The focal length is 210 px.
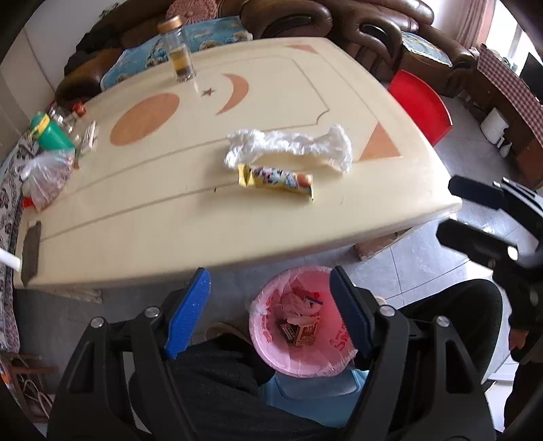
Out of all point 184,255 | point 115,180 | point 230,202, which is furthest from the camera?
point 115,180

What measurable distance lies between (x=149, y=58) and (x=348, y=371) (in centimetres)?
175.6

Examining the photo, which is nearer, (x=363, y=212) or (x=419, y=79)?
(x=363, y=212)

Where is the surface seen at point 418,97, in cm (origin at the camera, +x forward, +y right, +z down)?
(46.1, 47.3, -38.8)

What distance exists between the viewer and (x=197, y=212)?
29.6 centimetres

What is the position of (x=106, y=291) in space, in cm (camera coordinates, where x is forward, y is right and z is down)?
(68.9, -75.7, 33.5)

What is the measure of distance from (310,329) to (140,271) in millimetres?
507

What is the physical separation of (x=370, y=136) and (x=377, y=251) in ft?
1.272

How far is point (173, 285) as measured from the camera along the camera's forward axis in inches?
27.88

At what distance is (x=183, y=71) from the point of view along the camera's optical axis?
1.456 feet

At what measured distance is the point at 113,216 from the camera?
30.0 centimetres

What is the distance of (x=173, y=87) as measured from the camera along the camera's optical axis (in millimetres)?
460

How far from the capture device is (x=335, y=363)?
36.3 centimetres

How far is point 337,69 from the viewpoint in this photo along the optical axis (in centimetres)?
46.4

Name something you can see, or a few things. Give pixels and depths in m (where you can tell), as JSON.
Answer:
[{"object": "green bottle", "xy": [51, 132]}, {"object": "crumpled clear plastic bag", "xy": [292, 144]}, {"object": "yellow snack wrapper", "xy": [276, 180], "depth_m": 0.278}, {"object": "red chair", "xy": [420, 106], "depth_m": 0.465}, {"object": "filled plastic bag", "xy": [44, 180]}, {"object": "glass jar", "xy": [180, 57]}]

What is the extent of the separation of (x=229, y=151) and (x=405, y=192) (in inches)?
11.85

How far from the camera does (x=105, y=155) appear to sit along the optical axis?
0.368 m

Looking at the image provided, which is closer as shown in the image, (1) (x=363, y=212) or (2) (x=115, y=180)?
(1) (x=363, y=212)
